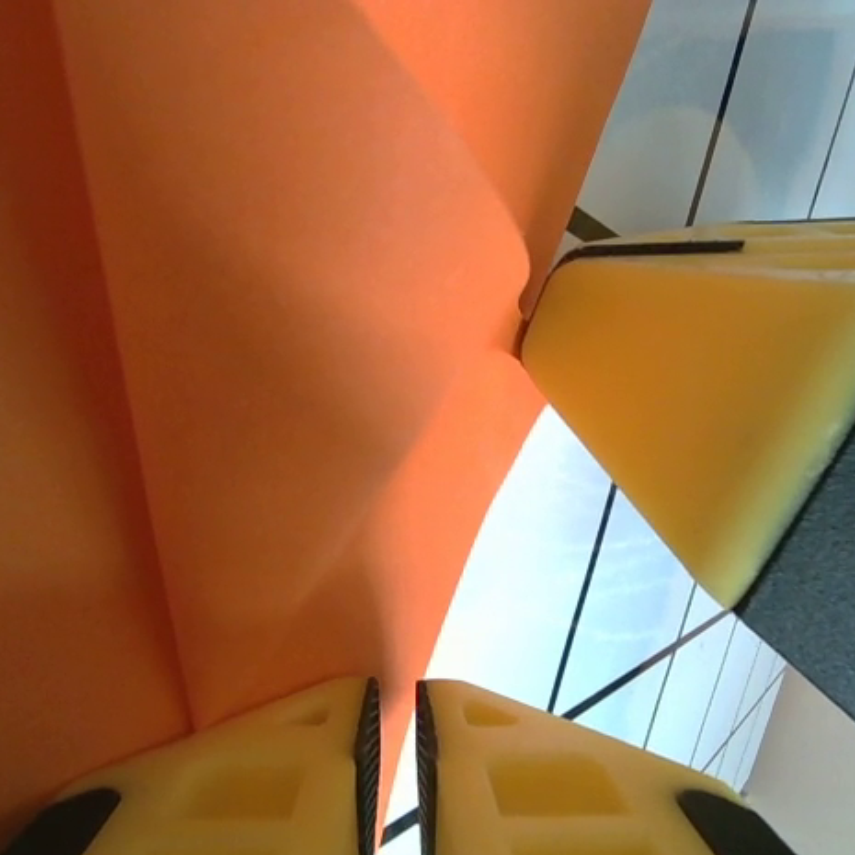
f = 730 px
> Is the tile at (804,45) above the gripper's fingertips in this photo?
Yes.
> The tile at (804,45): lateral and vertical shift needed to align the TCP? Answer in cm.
Right: 9.7 cm, up: 8.2 cm.
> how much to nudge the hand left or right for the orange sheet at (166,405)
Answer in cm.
Left: 2.0 cm.
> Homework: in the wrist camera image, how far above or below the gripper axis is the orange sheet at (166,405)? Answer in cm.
Up: 4.8 cm.
